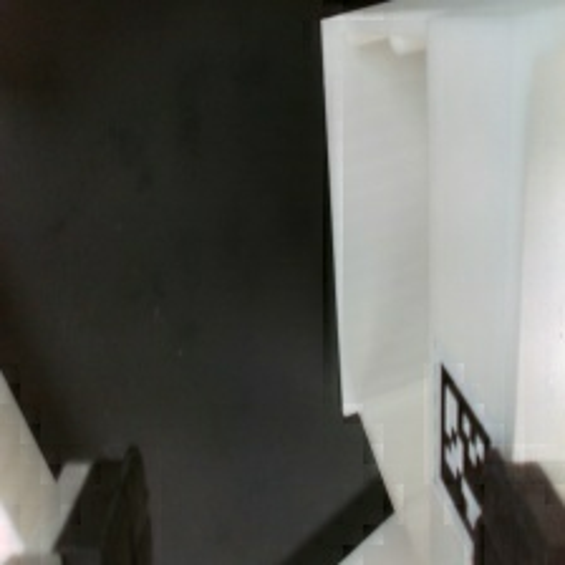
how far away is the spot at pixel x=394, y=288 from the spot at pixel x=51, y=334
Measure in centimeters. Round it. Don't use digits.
sixteen centimetres
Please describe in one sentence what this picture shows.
The picture shows a close view of a dark, flat surface beside a white, box-like structure bearing a black-and-white square-patterned marker, with dark gripper fingers visible at the lower edge.
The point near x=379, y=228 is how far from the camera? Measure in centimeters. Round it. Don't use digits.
twenty centimetres
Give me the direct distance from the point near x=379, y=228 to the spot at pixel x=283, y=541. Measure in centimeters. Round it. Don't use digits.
eleven centimetres
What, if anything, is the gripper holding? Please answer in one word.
Nothing
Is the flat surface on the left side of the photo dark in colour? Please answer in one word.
Yes
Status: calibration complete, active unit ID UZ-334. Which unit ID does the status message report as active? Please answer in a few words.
UZ-334
